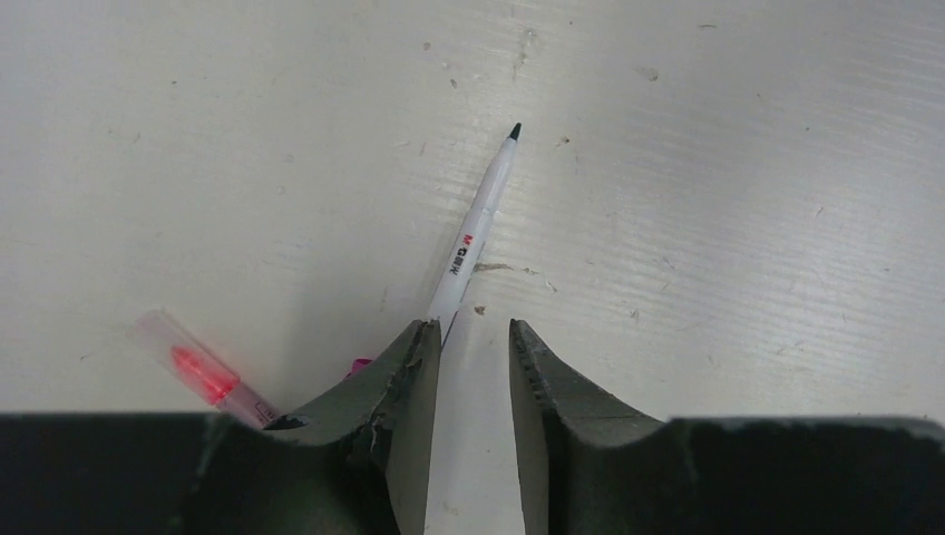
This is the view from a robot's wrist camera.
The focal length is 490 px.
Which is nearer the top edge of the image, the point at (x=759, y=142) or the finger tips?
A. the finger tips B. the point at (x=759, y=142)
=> B
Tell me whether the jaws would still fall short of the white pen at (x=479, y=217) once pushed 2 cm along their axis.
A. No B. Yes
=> B
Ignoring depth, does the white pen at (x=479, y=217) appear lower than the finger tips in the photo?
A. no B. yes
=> A
